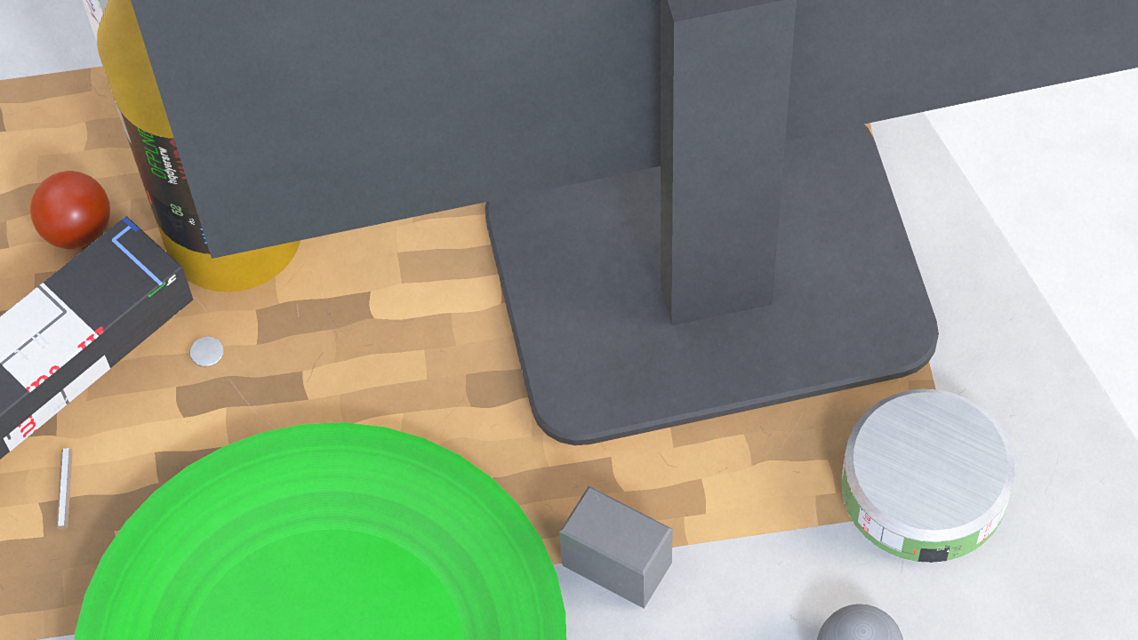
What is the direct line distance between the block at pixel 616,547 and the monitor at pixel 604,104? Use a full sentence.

Taking depth into account, the block at pixel 616,547 and the monitor at pixel 604,104 are 0.22 metres apart.

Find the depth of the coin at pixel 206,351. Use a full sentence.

The scene depth at the coin at pixel 206,351 is 1.30 metres.

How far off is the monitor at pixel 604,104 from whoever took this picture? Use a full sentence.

The image puts the monitor at pixel 604,104 at a depth of 1.15 metres.

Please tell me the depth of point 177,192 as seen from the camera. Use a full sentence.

Measured from the camera, point 177,192 is 1.24 metres away.

